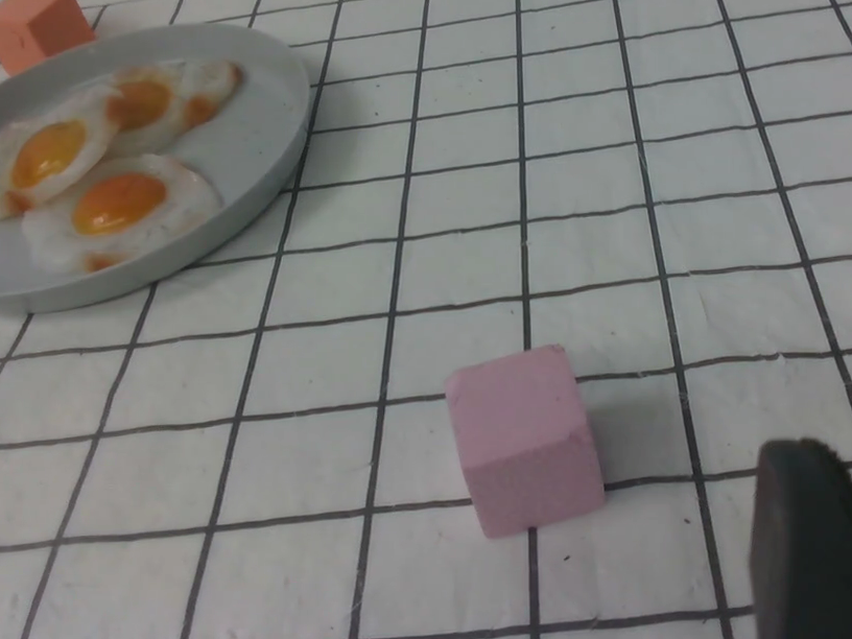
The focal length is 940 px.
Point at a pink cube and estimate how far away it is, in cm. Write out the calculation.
Pixel: (525, 436)
Edge pixels: (500, 358), (548, 525)
Size in pixels = sqrt((548 - 500)^2 + (525 - 358)^2) = 174 px
Physical size ≈ 4.8 cm
Depth = focal length * physical size / size in pixels = 940 * 4.8 / 174 = 25.9 cm
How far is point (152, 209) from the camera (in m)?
0.390
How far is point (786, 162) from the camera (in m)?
0.357
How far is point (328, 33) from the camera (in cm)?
48.9
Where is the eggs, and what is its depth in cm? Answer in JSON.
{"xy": [83, 171], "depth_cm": 40.2}
